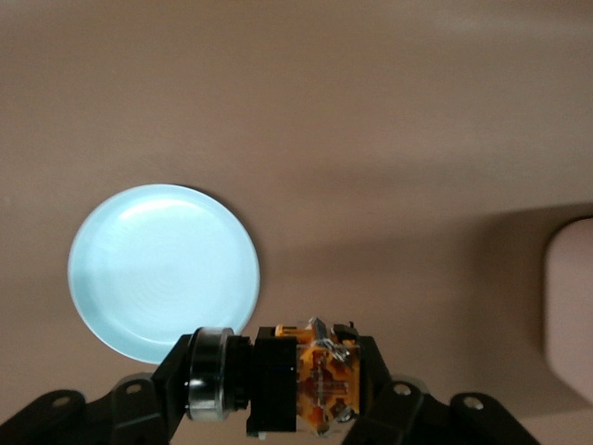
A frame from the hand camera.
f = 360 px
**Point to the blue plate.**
158,269

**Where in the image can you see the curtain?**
not in view

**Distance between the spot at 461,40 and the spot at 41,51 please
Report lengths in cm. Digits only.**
41.9

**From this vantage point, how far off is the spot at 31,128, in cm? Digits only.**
34.6

